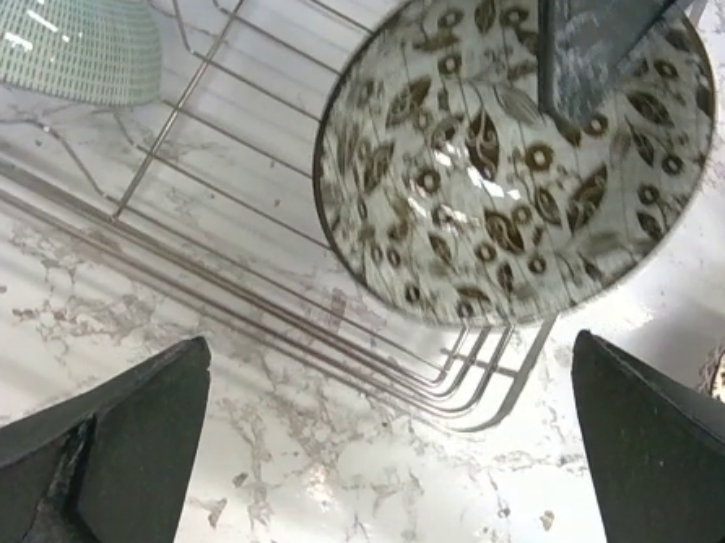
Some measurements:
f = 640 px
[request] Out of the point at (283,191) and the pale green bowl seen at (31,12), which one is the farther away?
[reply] point at (283,191)
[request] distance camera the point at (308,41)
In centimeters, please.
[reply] 38.1
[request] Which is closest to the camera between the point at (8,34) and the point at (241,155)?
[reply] point at (8,34)
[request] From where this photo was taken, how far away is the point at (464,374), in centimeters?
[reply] 36.1
